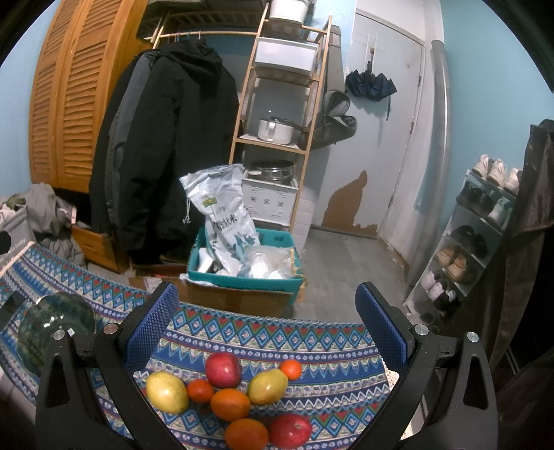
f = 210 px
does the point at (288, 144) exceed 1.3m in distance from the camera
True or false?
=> false
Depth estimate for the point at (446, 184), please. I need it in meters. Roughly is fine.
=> about 1.04m
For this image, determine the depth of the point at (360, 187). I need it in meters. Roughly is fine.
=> about 1.64m
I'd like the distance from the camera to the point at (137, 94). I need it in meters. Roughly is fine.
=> about 0.51m
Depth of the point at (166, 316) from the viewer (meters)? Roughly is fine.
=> about 0.09m
